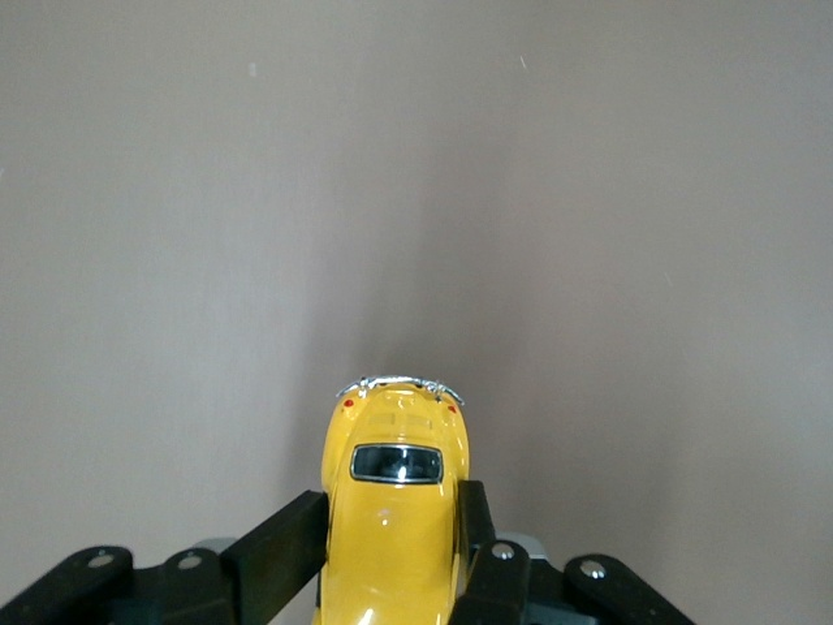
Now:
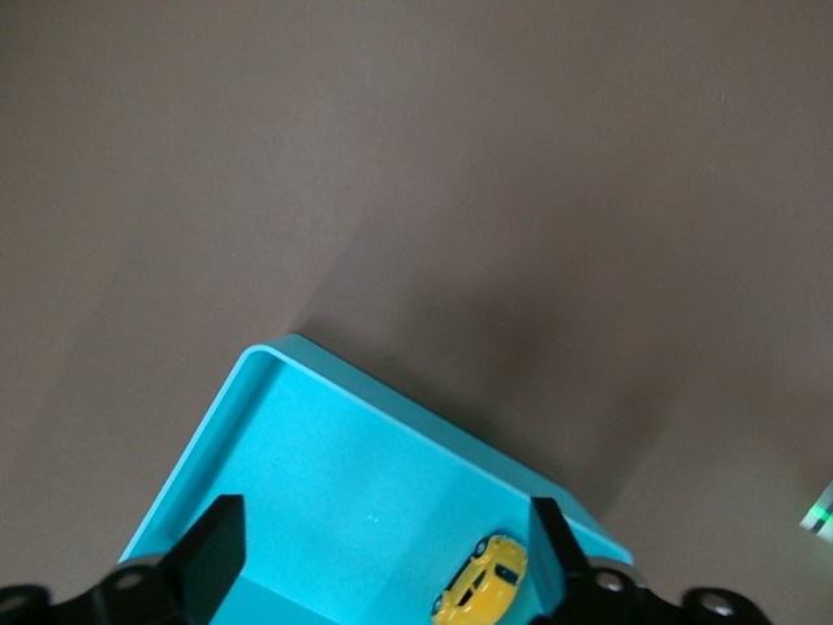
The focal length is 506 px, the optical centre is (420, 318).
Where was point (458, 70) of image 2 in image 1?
[365, 371]
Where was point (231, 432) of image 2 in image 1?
out of view
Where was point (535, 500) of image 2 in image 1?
on the gripper
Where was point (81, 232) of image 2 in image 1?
out of view
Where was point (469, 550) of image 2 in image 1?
out of view
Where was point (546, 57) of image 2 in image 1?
[464, 317]
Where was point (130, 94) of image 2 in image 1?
out of view
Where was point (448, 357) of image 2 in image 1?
out of view
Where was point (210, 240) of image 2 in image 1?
out of view
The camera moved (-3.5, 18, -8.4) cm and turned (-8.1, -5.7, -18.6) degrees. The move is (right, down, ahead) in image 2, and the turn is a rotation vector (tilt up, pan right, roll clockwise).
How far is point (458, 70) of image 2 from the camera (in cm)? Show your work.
In image 1: (365, 371)
Lens distortion: small
Corrected for the turn = (365, 371) rotated by (8.1, 5.7, 18.6) degrees = (412, 288)
Parallax in y = 288 - 70 = 218 px
Pixels from centre = 288 - 318 = -30 px
Depth = (focal length × move down - pixels from centre × move ahead) / parallax = (506 × 18 - (-30) × (-8.4)) / 218 = (9108 - 252) / 218 = 8856 / 218 = 40.6 cm
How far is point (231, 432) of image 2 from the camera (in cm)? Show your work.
In image 1: out of view, so can't triangulate
Depth by eye ≈ 43.3 cm
